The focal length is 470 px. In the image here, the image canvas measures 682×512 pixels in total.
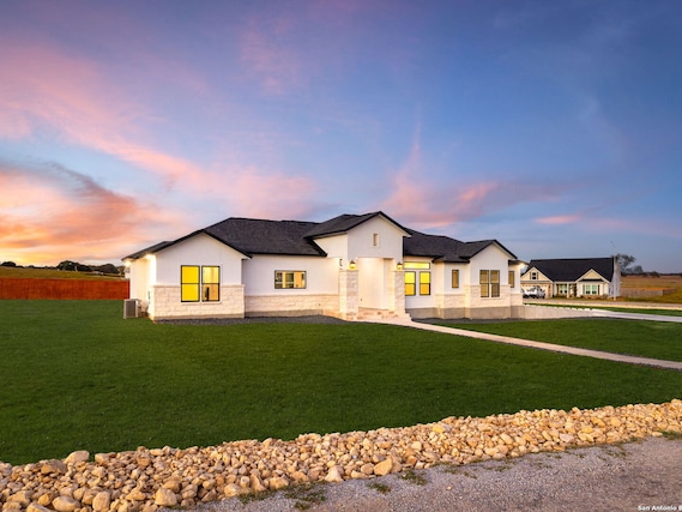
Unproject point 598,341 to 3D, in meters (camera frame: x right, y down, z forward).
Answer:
(10.33, 3.41, 18.48)

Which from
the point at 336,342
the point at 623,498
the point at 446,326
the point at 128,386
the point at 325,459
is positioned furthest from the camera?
the point at 446,326

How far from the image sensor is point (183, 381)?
10613 mm

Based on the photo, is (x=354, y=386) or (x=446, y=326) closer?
(x=354, y=386)

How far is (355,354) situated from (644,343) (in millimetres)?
12079

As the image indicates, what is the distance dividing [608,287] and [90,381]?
68.4m

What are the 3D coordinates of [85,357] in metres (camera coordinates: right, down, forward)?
(-6.95, 2.78, 13.06)

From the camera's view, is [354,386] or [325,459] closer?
[325,459]

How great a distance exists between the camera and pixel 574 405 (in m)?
9.03

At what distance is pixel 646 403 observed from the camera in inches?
361

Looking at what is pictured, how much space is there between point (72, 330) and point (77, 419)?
1238 centimetres

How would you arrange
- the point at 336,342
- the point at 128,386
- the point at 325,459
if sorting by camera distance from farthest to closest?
the point at 336,342, the point at 128,386, the point at 325,459

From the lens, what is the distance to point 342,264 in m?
26.0

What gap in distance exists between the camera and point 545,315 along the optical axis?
31.6m

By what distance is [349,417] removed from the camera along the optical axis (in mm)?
8156

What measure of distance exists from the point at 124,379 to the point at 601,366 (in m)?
12.5

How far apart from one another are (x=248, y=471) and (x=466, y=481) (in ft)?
8.11

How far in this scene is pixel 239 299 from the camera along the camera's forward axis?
932 inches

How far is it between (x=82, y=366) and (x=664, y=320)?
27705 mm

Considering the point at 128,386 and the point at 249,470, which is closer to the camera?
the point at 249,470

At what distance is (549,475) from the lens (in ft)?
17.7

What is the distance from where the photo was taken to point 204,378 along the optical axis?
11.0 meters

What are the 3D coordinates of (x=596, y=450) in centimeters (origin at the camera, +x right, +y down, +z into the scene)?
(347, 264, 626)
